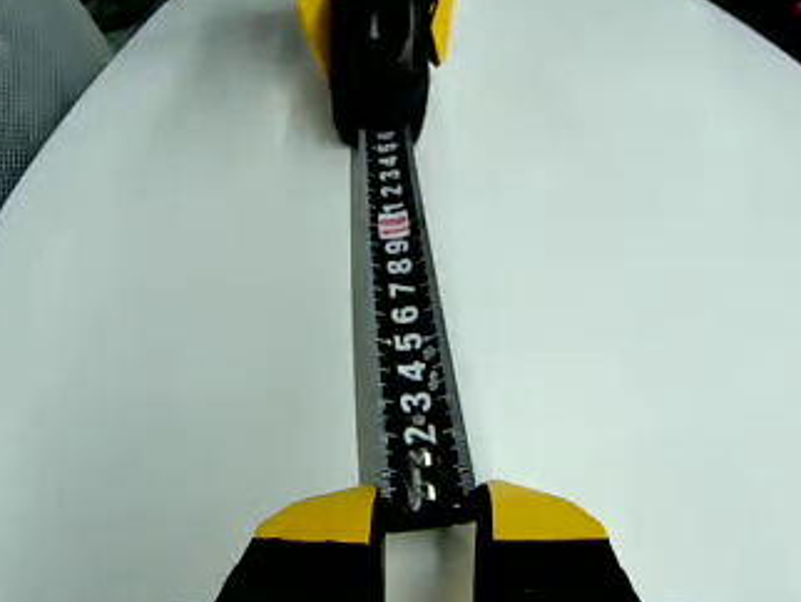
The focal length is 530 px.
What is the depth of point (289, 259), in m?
0.192
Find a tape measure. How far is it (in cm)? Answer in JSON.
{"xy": [416, 456], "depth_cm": 11.8}
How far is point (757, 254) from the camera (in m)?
0.202
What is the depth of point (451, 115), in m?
0.275
